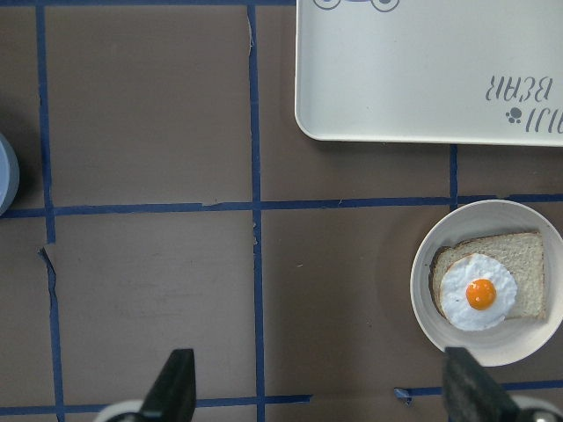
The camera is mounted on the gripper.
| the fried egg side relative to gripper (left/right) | right |
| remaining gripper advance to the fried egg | 30.7 centimetres |
